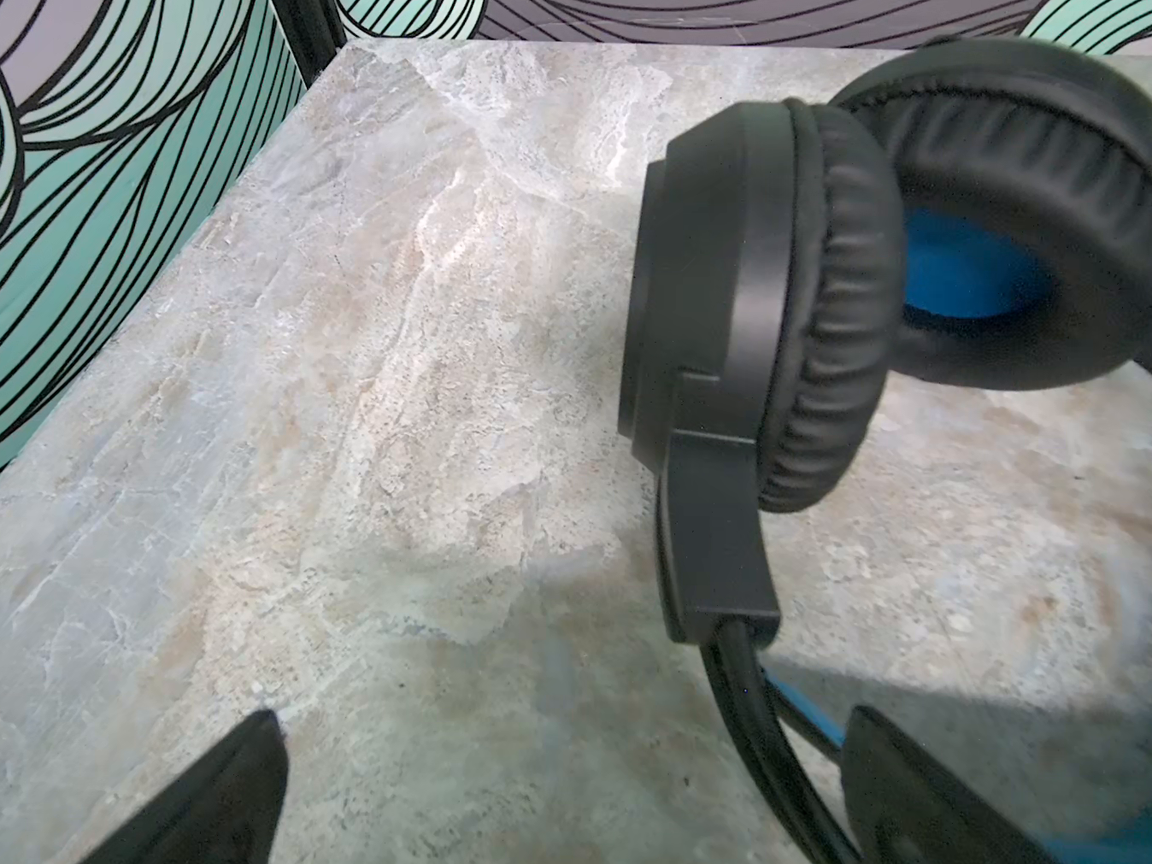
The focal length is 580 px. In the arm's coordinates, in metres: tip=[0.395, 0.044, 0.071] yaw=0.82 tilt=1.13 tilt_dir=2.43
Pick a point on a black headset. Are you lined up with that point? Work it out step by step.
Black headset: at (775, 300)
Where the gripper would land, going straight down: (577, 785)
Gap right in the picture ≈ 0.045 m
Gap up in the picture ≈ 0.067 m
Picture right, in the arm's axes = (cos(yaw), sin(yaw)) = (cos(0.82), sin(0.82)) = (0.682, 0.731)
Picture up, in the arm's axes = (-sin(yaw), cos(yaw)) = (-0.731, 0.682)
Move = gap right × picture right + gap up × picture up = 0.045 × (0.682, 0.731) + 0.067 × (-0.731, 0.682) = (-0.018, 0.079) m
Goal = tip + move = (0.395, 0.044) + (-0.018, 0.079) = (0.377, 0.123) m
Length of the move = √((-0.018)² + 0.079²) = 0.081 m
Lined up (within 0.02 m)? 0.081 ≥ 0.02, so no
